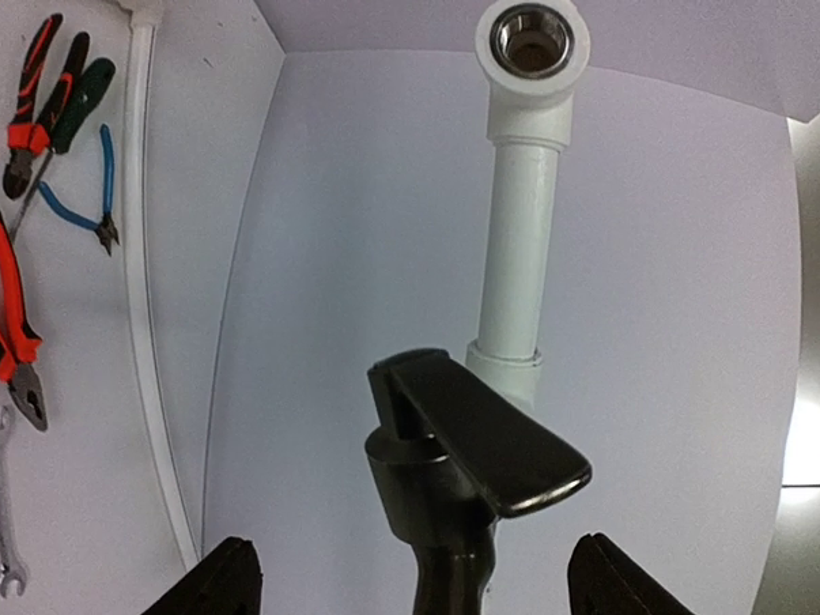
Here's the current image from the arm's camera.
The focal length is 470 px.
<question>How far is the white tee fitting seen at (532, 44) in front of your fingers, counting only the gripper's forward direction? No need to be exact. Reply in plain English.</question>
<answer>The white tee fitting seen at (532, 44) lies ahead of the gripper tips, along the gripper axis, by 0.10 meters.</answer>
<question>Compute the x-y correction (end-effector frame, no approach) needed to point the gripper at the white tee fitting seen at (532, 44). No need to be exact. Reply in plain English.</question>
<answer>Along its own axes, the gripper should go toward the white tee fitting seen at (532, 44) by 0.04 meters to the right and 0.11 meters up.</answer>
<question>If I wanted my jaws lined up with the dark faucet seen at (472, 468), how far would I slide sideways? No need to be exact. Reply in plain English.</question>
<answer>The left/right displacement of the dark faucet seen at (472, 468) relative to the tool tip is 0.01 meters to the right.</answer>
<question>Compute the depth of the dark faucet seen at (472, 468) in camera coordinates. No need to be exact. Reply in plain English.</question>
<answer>Looking through the camera, the dark faucet seen at (472, 468) is about 0.08 meters away.</answer>
